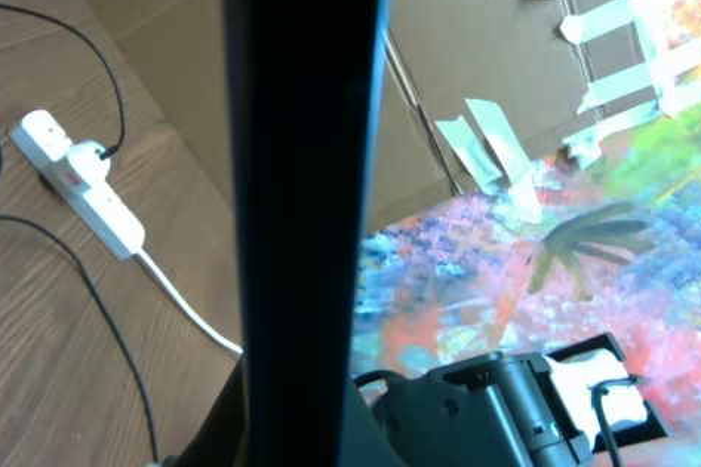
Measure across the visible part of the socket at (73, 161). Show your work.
Real size ≈ 20.3 cm
Endpoints: (29, 113), (143, 239)
Size in the image = √((143 - 29)² + (239 - 113)²) = 170 px
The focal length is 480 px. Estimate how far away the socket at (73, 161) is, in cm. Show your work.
Depth = focal length × real size / size in the image = 480 × 20.3 / 170 = 57.3 cm
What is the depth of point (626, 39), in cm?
86.7
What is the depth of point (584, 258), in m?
1.091
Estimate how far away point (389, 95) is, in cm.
91.7
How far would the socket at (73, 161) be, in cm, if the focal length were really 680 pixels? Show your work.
Depth = focal length × real size / size in the image = 680 × 20.3 / 170 = 81.2 cm
